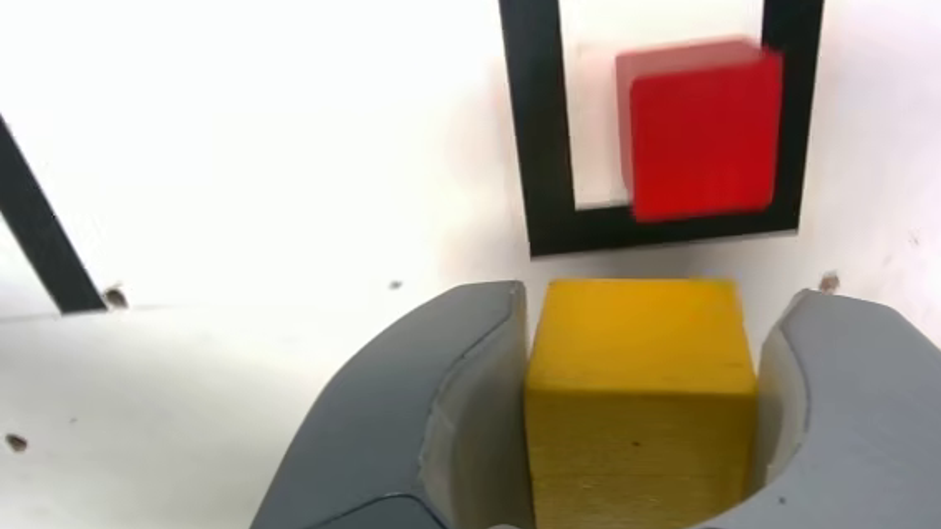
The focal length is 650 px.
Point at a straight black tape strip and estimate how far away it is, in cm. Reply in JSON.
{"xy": [48, 223], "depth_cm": 23.4}
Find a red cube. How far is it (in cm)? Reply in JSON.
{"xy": [703, 130], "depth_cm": 17.7}
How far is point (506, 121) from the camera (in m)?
0.214
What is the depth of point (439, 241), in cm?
23.7
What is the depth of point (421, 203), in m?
0.229
